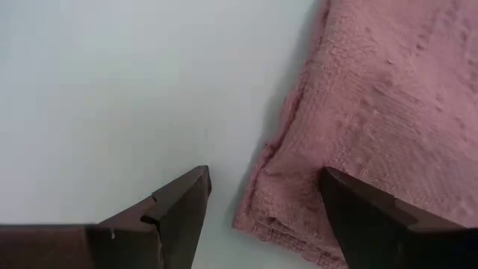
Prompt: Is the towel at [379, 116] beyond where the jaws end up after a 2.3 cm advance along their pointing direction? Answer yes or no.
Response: no

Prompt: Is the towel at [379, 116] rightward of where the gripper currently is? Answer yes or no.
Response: yes

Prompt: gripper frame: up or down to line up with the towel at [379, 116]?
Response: up

